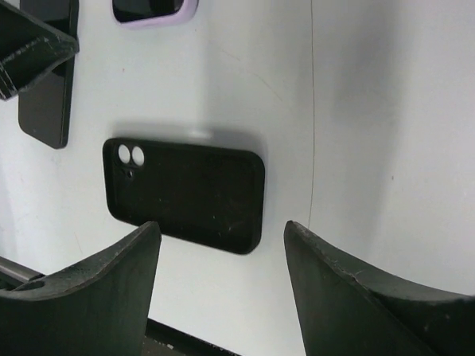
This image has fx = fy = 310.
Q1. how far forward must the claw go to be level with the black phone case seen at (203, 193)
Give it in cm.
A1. Close to 6.5 cm.

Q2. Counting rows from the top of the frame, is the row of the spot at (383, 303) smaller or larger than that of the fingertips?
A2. The row number is larger for the spot at (383, 303).

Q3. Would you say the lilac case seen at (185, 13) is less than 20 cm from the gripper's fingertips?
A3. Yes

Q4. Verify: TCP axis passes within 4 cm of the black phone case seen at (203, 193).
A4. No

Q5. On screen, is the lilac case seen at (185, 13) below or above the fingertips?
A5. In the image, the lilac case seen at (185, 13) is above the fingertips.

